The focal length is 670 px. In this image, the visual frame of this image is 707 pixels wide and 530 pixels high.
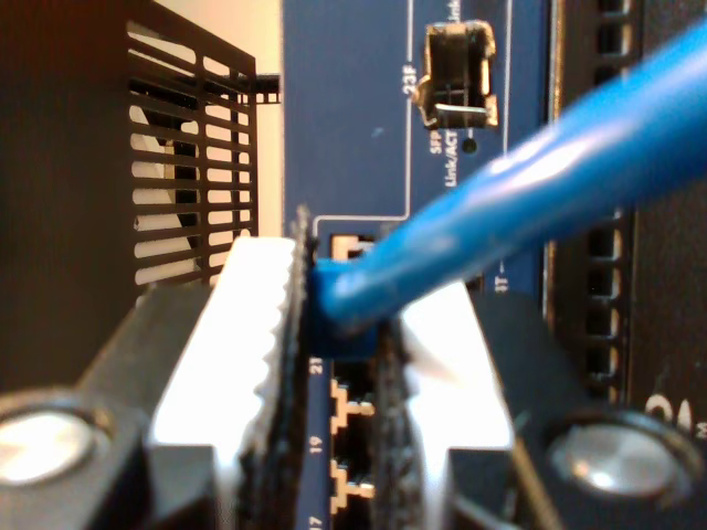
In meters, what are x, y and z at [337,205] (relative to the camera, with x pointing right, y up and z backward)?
(-0.004, 0.009, -0.111)

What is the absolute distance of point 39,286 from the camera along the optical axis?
27.8 cm

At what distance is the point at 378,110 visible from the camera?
108 millimetres

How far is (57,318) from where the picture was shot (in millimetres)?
289

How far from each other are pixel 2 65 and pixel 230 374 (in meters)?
0.23

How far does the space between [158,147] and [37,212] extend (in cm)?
9.9

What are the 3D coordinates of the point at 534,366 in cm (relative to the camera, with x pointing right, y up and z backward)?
(1.9, -1.2, -7.6)

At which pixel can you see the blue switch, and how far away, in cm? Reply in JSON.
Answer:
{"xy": [354, 109], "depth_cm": 10.9}

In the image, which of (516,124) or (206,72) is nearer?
(516,124)

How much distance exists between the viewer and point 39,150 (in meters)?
0.27

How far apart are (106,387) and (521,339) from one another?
47 mm

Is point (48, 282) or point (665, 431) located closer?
point (665, 431)

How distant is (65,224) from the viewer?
291 mm

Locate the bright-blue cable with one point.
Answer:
[530, 183]

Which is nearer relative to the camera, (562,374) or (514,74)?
(562,374)

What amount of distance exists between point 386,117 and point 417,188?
0.01 metres

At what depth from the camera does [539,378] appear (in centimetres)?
7.4

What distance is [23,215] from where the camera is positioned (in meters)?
0.27

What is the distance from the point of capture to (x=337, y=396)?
11.5cm
